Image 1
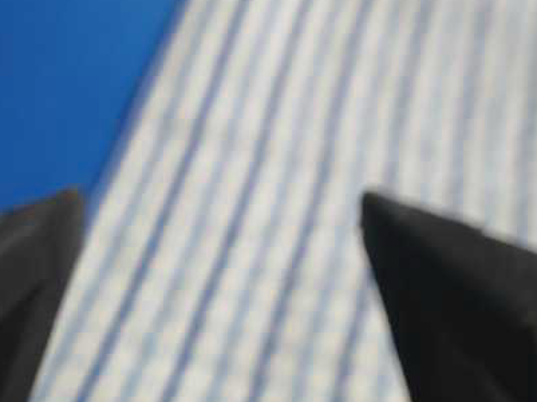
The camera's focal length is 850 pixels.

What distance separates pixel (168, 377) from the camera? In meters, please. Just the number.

0.292

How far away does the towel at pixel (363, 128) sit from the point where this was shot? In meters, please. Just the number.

0.356

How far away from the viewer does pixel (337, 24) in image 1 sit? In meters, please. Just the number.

0.386

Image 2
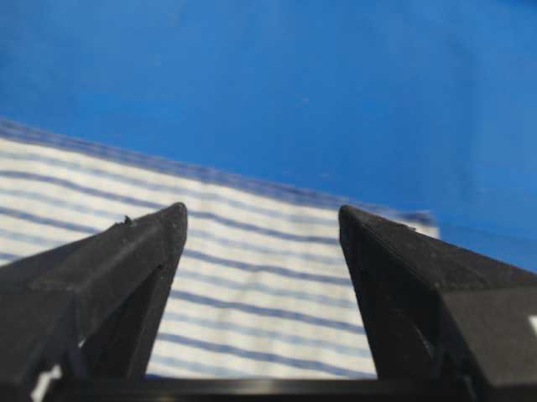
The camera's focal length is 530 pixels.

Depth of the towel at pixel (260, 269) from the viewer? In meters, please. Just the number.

0.322

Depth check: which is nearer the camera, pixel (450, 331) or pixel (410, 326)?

pixel (450, 331)

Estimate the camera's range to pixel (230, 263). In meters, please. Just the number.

0.320

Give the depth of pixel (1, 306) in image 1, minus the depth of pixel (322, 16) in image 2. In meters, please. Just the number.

-0.344

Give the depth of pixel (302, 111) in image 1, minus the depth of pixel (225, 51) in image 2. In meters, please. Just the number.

-0.065

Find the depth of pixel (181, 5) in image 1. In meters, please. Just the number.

0.385

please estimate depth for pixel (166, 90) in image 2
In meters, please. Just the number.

0.392

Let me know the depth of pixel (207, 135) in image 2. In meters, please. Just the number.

0.375

